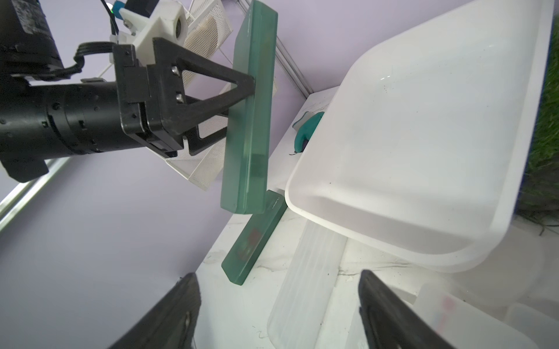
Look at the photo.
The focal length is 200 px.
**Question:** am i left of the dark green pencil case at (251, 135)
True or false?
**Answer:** False.

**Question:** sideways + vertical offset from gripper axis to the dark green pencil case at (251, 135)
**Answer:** 2.4 cm left / 3.5 cm up.

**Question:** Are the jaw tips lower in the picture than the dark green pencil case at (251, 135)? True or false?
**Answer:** True.

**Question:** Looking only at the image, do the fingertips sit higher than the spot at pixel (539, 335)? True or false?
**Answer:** True.

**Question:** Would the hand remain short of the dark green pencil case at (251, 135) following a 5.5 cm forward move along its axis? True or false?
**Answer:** True.

